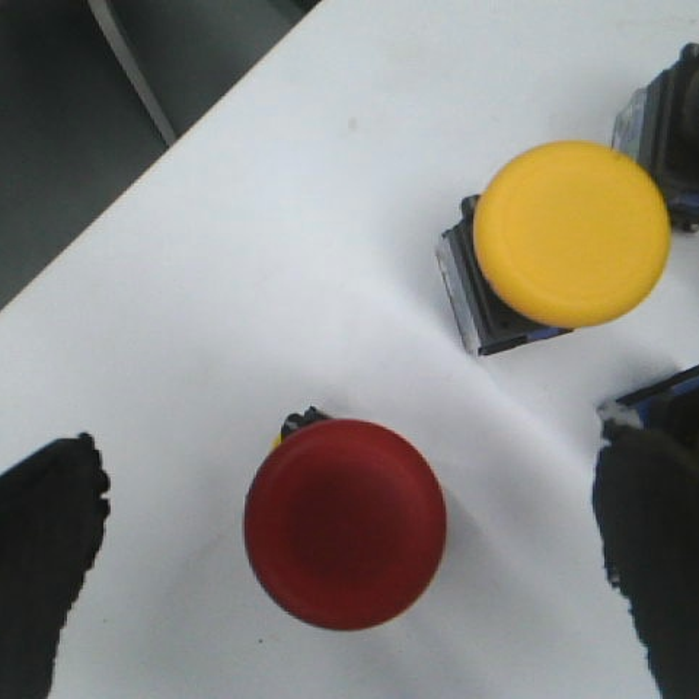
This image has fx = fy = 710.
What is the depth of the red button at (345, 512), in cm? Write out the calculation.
Actual size: about 3.8 cm
Opposite edges: (345, 420), (345, 629)
Size in the image = 629 - 420 = 209 px
Depth = focal length * actual size / size in the image = 710 * 3.8 / 209 = 12.9 cm
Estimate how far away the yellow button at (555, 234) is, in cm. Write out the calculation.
Actual size: about 3.8 cm
Opposite edges: (475, 234), (669, 234)
Size in the image = 669 - 475 = 194 px
Depth = focal length * actual size / size in the image = 710 * 3.8 / 194 = 13.9 cm
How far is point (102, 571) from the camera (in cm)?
20.4
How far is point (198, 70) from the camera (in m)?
1.003
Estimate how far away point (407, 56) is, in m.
0.226
